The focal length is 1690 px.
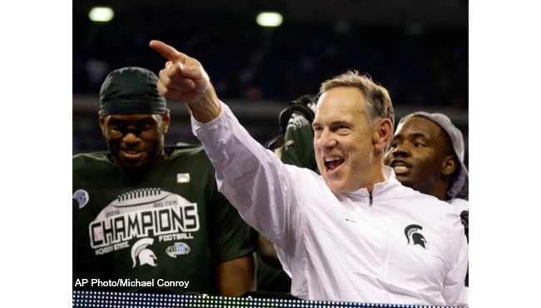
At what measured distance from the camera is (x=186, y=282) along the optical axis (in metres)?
7.85

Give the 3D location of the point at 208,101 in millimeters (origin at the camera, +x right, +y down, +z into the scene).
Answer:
(-235, -197, 6387)

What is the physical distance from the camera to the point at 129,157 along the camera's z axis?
7.96 m

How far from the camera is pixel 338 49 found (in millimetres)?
8117

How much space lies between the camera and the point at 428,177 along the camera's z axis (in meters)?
8.07

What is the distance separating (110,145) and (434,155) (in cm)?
155

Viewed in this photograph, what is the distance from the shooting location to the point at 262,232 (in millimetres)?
7320

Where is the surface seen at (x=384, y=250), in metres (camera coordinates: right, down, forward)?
(0.50, 0.42, 7.44)

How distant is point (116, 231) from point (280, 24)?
126 centimetres

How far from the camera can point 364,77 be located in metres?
7.89

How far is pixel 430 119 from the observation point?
814 cm

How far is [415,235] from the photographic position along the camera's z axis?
765 cm

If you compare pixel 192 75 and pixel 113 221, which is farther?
pixel 113 221

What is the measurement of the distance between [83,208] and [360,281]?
1.45m

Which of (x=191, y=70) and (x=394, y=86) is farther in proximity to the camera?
(x=394, y=86)

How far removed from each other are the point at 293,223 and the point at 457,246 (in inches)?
35.4

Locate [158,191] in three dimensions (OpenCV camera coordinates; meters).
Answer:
(-0.53, 0.18, 8.01)

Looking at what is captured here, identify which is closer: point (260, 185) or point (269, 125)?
point (260, 185)

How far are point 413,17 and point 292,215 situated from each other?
4.40 feet

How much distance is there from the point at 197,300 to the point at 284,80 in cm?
116

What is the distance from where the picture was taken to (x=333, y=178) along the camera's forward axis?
7508mm
